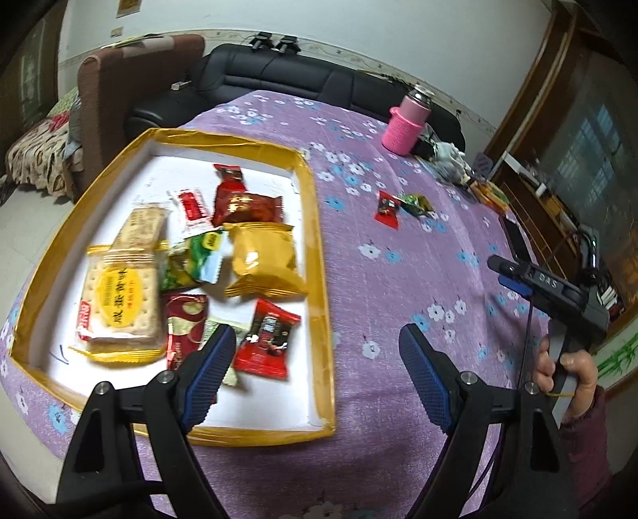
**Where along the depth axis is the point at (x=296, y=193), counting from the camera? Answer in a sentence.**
Relative to the camera, the point at (x=296, y=193) sits at a depth of 29.9 cm.

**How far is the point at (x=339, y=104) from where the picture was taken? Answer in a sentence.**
The camera sees the point at (x=339, y=104) at a depth of 121.5 cm.

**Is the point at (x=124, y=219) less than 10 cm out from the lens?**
no

